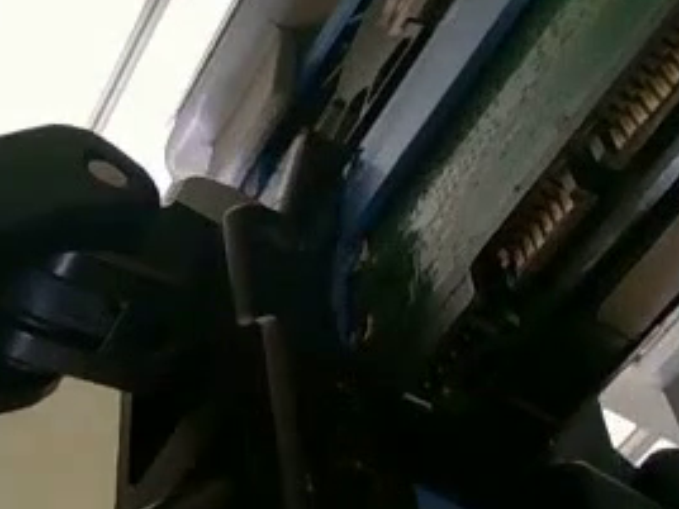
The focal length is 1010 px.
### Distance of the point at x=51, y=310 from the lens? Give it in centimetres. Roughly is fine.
11 centimetres.

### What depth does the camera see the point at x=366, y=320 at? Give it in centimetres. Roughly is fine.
12 centimetres.

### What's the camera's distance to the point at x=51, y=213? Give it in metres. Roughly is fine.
0.10 metres.

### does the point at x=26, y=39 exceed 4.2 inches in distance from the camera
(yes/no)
Yes.

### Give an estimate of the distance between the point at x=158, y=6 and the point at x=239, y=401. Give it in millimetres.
153 millimetres.

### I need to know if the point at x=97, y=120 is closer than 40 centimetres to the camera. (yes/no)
Yes.

